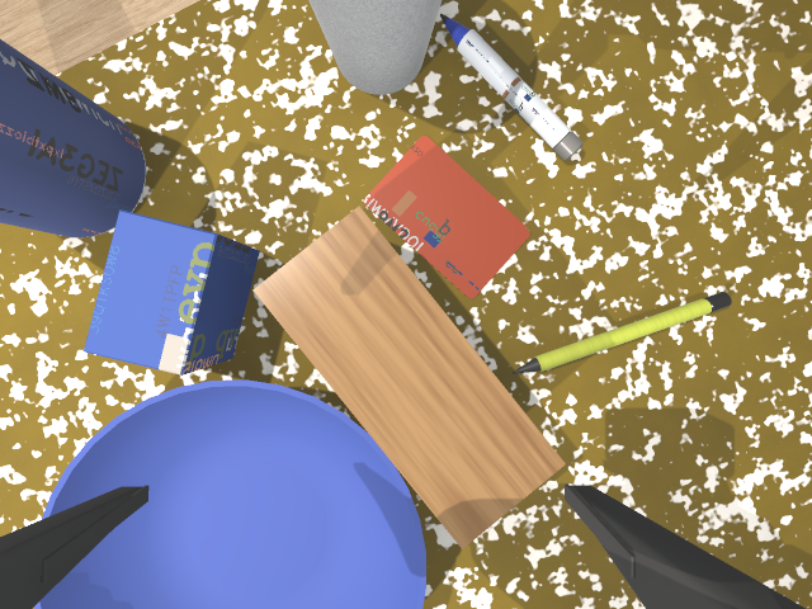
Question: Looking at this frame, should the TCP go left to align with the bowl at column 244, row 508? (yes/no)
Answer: yes

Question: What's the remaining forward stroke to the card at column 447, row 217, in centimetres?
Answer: 12.2 cm

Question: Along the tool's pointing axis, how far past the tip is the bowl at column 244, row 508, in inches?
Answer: 4.6 in

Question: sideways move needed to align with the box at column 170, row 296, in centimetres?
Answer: 8.9 cm left

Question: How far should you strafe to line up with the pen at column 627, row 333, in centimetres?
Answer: 14.1 cm right

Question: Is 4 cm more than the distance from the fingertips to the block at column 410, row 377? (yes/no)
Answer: no

